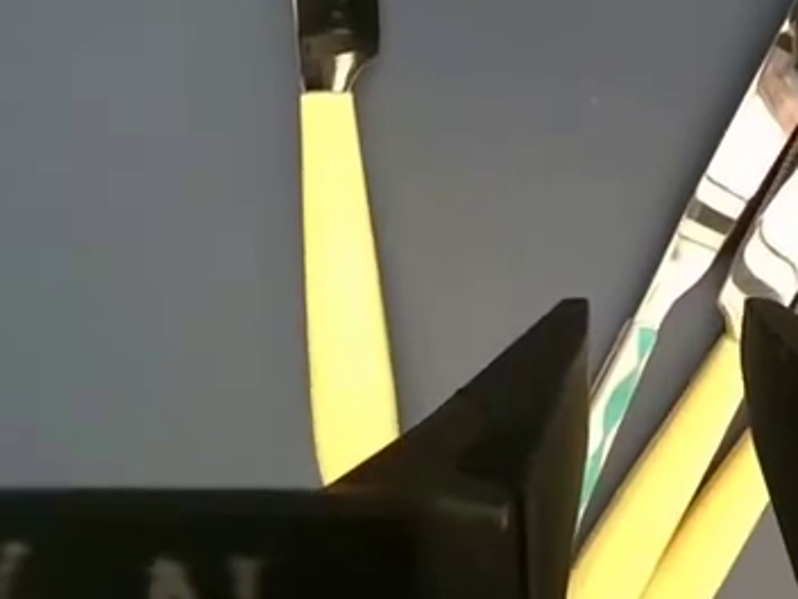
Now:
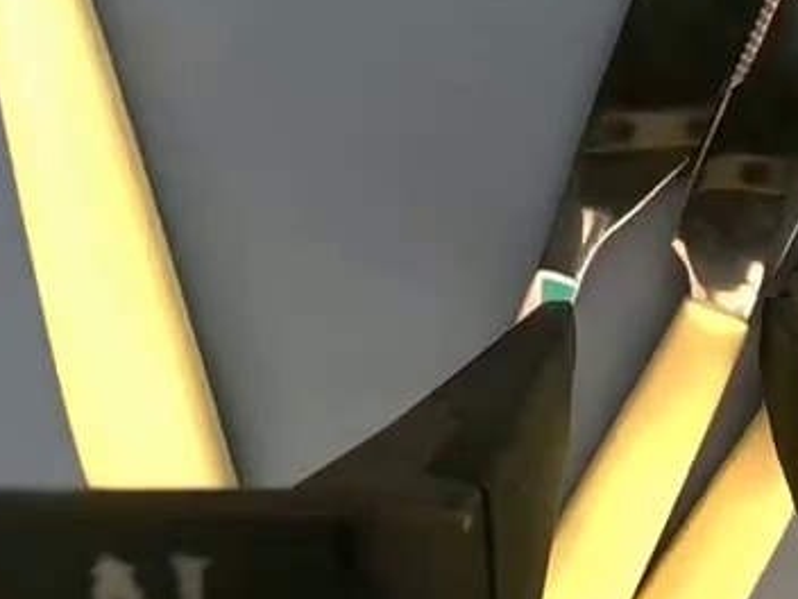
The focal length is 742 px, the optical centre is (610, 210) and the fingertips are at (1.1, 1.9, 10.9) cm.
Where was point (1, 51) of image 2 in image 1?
[309, 180]
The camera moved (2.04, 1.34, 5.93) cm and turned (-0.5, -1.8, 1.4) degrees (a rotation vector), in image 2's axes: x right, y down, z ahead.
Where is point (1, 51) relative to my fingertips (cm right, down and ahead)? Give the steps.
In image 1: (309, 180)
Lens distortion: small
Without the rotation = (309, 180) rotated by (0.5, 1.8, -1.4) degrees = (335, 181)
Parallax in x = 335 - 1 = 334 px
Pixels from centre = 335 - 610 = -275 px
Depth = (focal length * move right - pixels from centre * move ahead) / parallax = (742 * 2.04 - (-275) * 5.93) / 334 = (1513.68 - (-1630.75)) / 334 = 3144.43 / 334 = 9.4 cm
Right of the camera = (x - centre x) * depth / focal length = (1 - 610) * 9.4 / 742 = -7.7 cm
Down from the camera = (y - centre y) * depth / focal length = (51 - 210) * 9.4 / 742 = -2.0 cm
From the fingertips = (right, down, depth) - fingertips = (-7.7, -2.0, 9.4) - (1.1, 1.9, 10.9) = (-8.8, -3.9, -1.5) cm
Between the fingers? no
